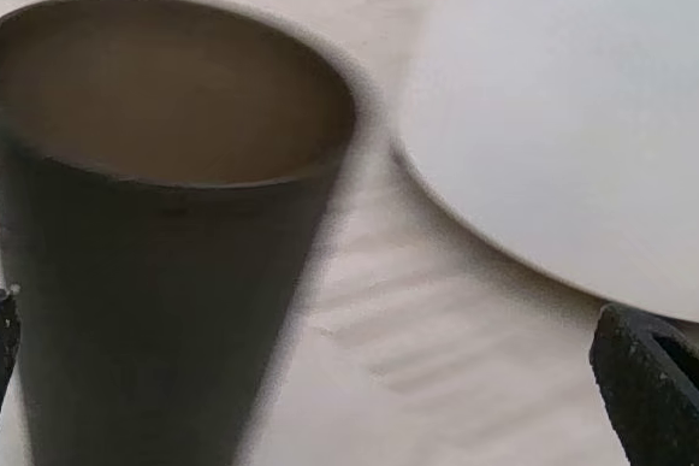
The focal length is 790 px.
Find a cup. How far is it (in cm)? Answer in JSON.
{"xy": [150, 304], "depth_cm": 15.3}
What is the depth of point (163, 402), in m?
0.176
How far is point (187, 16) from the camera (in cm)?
18.3
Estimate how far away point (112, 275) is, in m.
0.149
